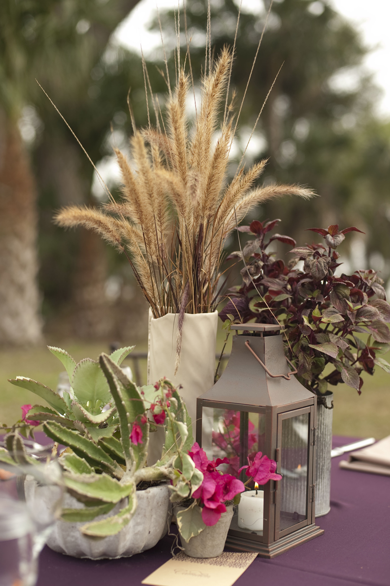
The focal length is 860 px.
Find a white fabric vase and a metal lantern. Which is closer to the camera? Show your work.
White fabric vase: pixel (188, 362), depth ≈ 116.2 cm
Metal lantern: pixel (268, 431), depth ≈ 104.1 cm
Comparison: 104.1 < 116.2
Closer to the camera: metal lantern
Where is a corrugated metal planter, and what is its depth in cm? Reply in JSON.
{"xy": [323, 456], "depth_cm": 119.4}
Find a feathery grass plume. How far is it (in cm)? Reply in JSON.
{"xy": [180, 196], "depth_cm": 107.6}
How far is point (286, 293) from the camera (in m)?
1.172
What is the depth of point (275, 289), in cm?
119.6
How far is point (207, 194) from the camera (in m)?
1.102
